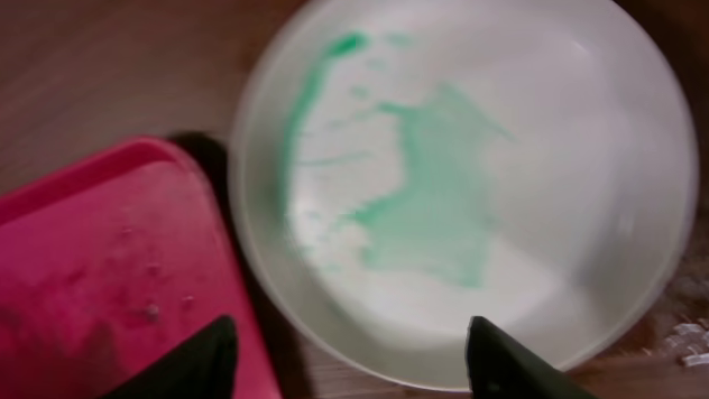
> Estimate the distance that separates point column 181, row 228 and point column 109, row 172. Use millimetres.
62 mm.
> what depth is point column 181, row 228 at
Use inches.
9.0 in.
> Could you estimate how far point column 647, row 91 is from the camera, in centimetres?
15.2 cm.
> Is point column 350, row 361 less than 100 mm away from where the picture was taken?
No.
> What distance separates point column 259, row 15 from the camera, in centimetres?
20.1 cm.
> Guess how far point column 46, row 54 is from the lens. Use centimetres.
25.0 cm.
